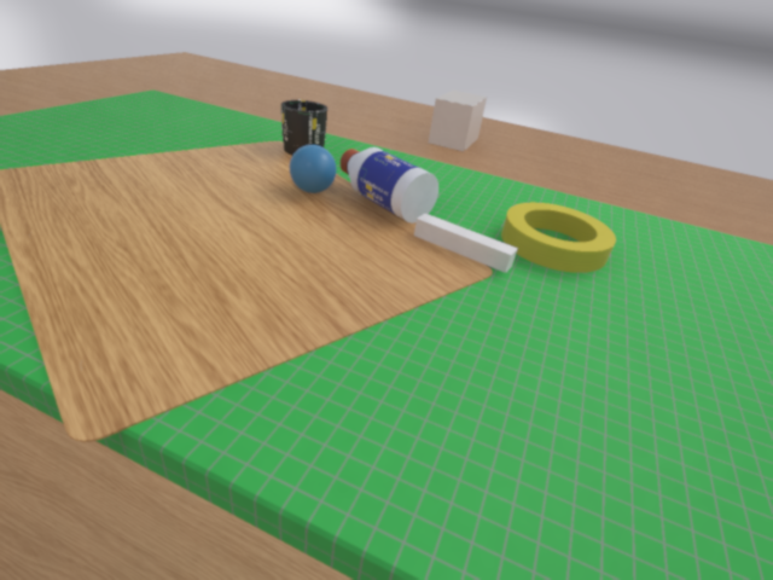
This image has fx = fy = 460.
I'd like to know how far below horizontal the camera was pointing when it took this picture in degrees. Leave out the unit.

34

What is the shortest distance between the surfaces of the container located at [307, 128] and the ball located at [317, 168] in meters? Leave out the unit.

0.09

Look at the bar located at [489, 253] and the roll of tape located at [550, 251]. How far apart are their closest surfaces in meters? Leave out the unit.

0.03

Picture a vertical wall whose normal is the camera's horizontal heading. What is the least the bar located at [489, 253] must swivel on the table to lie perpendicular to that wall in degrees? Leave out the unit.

61

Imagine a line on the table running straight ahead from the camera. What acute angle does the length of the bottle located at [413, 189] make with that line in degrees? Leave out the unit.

46

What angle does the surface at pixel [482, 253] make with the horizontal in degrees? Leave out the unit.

90

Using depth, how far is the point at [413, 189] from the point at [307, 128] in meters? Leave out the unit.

0.22

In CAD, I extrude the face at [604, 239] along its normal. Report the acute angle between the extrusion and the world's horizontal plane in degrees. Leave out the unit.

90

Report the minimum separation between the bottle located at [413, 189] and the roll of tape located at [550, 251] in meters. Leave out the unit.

0.08

